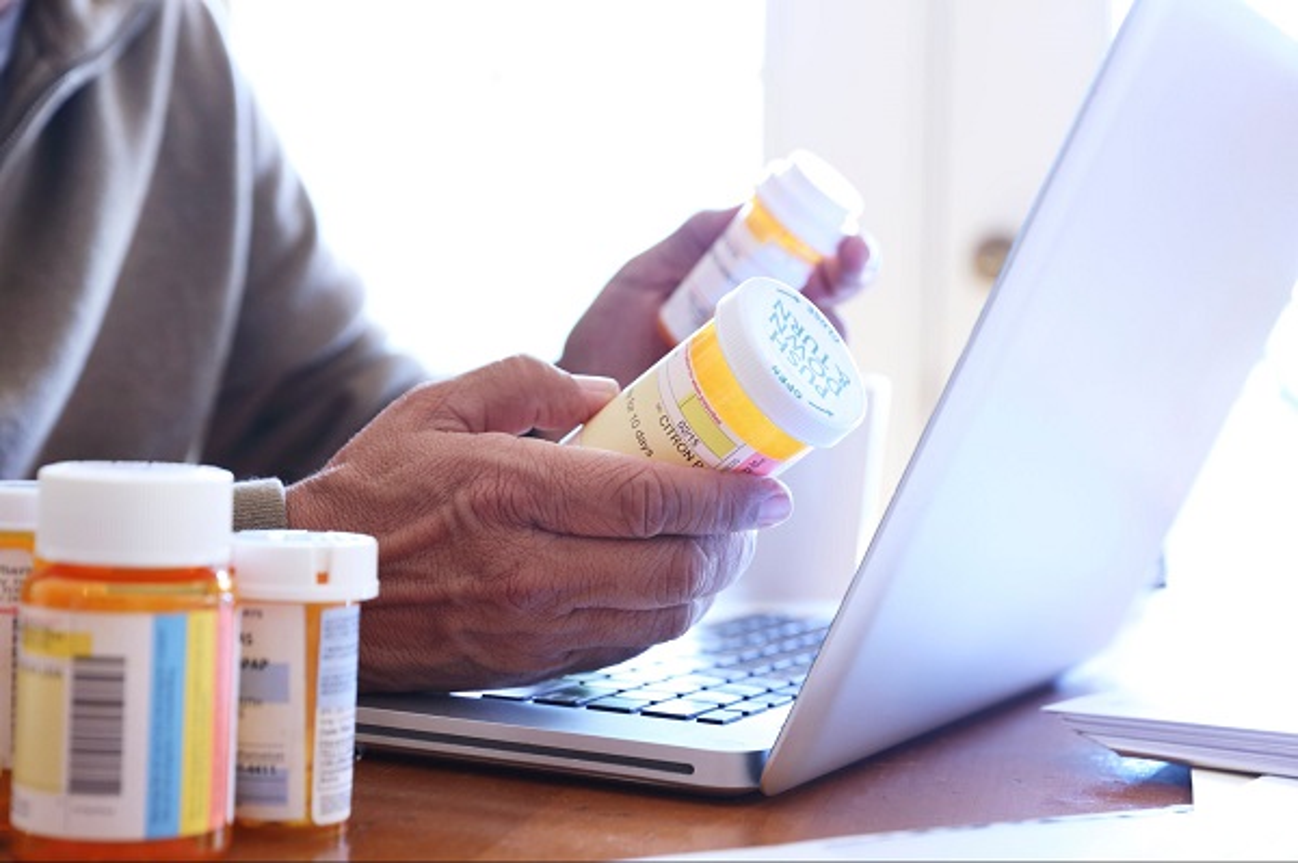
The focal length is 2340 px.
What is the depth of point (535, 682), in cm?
72.3
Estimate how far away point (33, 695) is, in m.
0.526
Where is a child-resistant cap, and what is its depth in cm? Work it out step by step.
Position in the image: (135, 513)
Edges: (37, 511), (232, 518)
Size in the image = √((232 - 37)² + (518 - 511)²) = 195 px
Actual size ≈ 4.4 cm
Distance = focal length · actual size / size in the image = 2340 · 4.4 / 195 = 52.8 cm
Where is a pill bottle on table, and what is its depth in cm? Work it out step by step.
Position in the image: (299, 673)
Edges: (290, 827), (306, 530)
Size in the image = √((306 - 290)² + (827 - 530)²) = 297 px
Actual size ≈ 7.1 cm
Distance = focal length · actual size / size in the image = 2340 · 7.1 / 297 = 55.9 cm
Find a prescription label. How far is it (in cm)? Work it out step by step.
Position in the image: (124, 723)
Edges: (89, 838), (154, 615)
Size in the image = √((154 - 89)² + (838 - 615)²) = 232 px
Actual size ≈ 5.2 cm
Distance = focal length · actual size / size in the image = 2340 · 5.2 / 232 = 52.4 cm
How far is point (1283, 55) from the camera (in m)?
0.720
